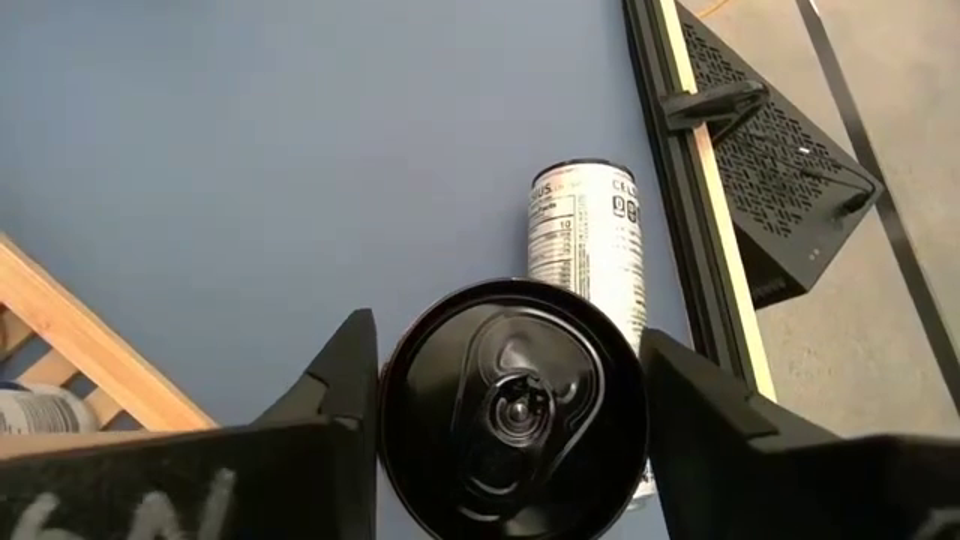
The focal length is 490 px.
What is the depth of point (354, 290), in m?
0.239
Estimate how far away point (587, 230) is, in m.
0.230
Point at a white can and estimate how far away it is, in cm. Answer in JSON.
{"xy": [584, 225], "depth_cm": 23.1}
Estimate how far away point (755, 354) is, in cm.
24.6
